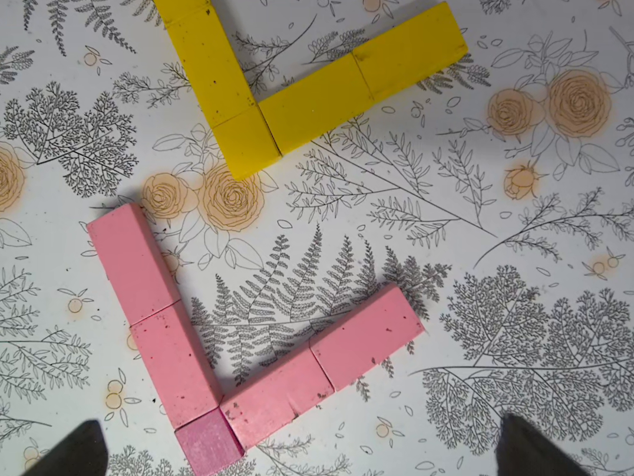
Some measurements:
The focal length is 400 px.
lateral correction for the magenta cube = left 2.0 in
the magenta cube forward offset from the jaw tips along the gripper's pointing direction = 3.4 in
